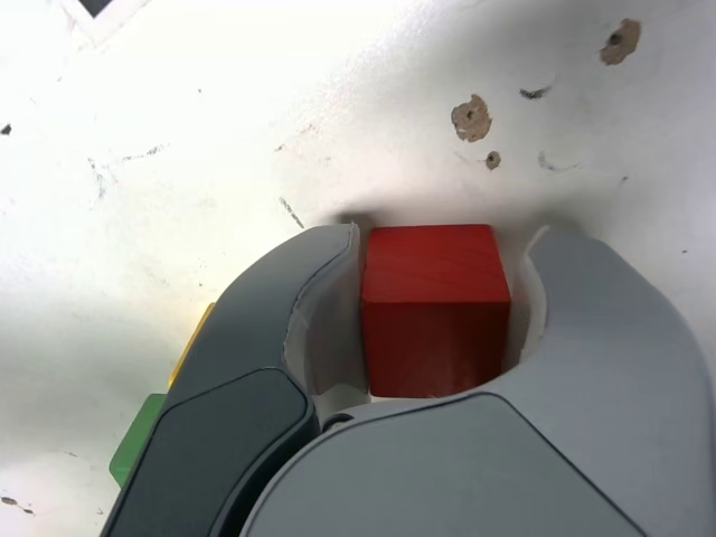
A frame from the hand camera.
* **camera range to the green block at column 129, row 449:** 19 centimetres
